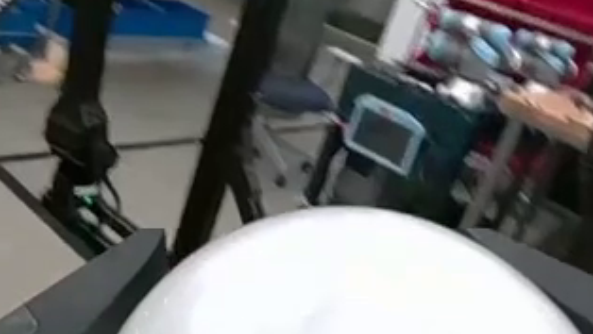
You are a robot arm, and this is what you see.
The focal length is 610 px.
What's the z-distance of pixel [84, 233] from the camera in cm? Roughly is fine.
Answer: roughly 84 cm
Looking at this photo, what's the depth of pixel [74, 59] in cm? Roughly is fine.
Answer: roughly 75 cm
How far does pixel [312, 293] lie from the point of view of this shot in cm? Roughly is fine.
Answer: roughly 8 cm
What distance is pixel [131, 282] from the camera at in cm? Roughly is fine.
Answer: roughly 8 cm
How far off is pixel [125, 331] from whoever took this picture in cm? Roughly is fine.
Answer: roughly 8 cm
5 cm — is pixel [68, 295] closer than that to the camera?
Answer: no
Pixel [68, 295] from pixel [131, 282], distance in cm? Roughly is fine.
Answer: roughly 1 cm
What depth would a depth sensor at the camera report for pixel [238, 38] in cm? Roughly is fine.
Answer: roughly 61 cm
